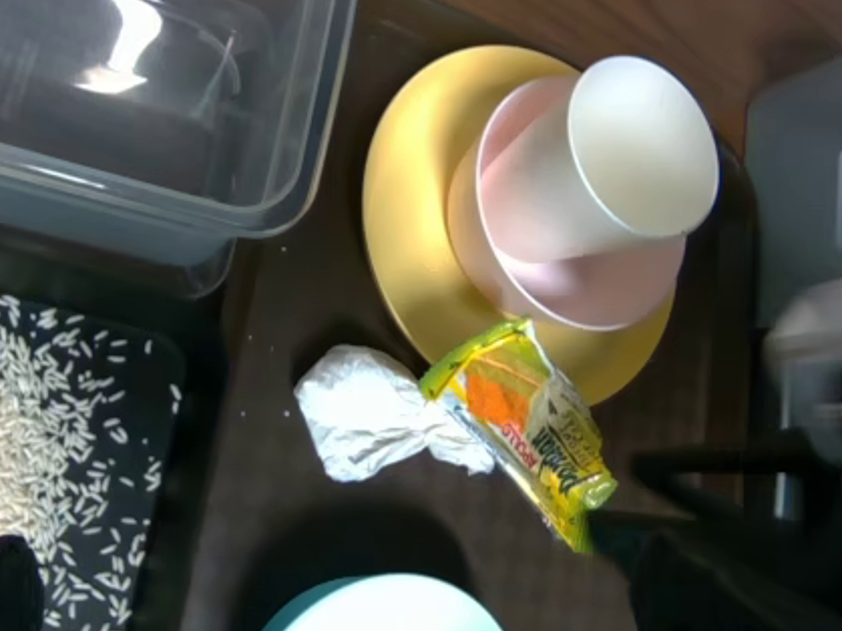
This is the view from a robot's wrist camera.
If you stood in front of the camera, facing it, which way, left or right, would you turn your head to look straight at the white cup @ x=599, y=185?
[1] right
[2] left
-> [2]
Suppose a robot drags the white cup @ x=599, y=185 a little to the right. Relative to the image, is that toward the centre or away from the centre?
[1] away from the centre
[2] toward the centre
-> [1]
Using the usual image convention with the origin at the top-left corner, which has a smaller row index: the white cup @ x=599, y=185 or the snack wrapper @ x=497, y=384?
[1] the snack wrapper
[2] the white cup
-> [2]
